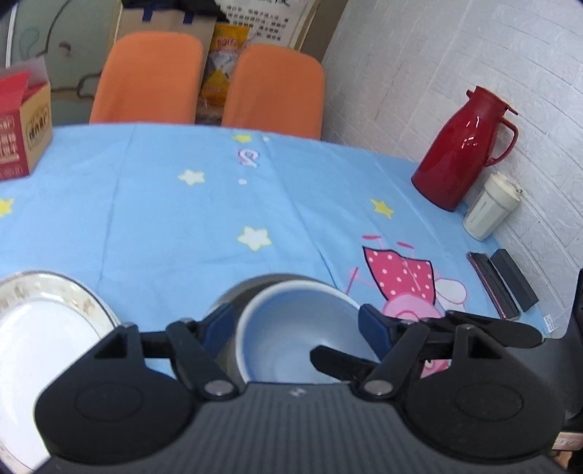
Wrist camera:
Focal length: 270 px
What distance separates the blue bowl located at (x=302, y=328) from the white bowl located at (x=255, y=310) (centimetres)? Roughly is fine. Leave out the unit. 6
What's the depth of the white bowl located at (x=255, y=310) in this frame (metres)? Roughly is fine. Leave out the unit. 0.19
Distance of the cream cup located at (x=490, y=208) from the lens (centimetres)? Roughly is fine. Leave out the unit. 46
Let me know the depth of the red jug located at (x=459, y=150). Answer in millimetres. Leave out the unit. 484
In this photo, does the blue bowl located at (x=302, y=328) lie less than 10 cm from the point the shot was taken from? No.
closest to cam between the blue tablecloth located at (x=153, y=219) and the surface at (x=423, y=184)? blue tablecloth located at (x=153, y=219)
